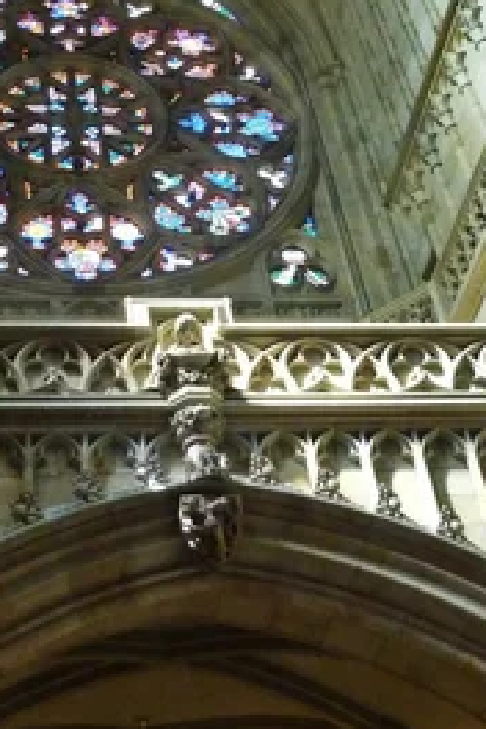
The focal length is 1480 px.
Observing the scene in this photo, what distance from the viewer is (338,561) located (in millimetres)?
6402

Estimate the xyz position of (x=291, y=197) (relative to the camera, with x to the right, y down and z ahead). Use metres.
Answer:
(0.41, -1.41, 12.53)

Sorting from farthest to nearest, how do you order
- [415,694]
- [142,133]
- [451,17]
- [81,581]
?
[142,133] > [451,17] > [415,694] > [81,581]

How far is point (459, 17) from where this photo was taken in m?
10.5

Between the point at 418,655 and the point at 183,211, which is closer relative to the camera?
the point at 418,655

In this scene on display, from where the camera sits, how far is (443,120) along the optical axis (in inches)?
428

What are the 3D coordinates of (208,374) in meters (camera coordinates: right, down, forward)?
(-0.16, 0.04, 6.84)

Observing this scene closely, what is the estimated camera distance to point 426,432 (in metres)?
6.95

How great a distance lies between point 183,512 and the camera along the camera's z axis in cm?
626

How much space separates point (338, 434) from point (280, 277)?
5.20 meters

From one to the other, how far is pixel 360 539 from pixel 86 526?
1157mm

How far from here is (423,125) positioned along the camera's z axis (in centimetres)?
1122

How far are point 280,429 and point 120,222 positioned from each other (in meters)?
5.55

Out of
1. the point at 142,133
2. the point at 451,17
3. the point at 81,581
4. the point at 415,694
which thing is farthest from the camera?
the point at 142,133

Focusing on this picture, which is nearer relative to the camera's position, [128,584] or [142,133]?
[128,584]

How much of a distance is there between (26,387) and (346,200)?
602 cm

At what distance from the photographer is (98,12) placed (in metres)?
14.2

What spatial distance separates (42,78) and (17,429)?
7.39 meters

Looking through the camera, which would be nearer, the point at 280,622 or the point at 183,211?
the point at 280,622

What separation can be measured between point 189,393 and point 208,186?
614 centimetres

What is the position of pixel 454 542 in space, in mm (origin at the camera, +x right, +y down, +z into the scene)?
(880, 735, 6399)

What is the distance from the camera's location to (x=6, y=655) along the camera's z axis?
19.6ft

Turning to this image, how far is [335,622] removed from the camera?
6.50 metres
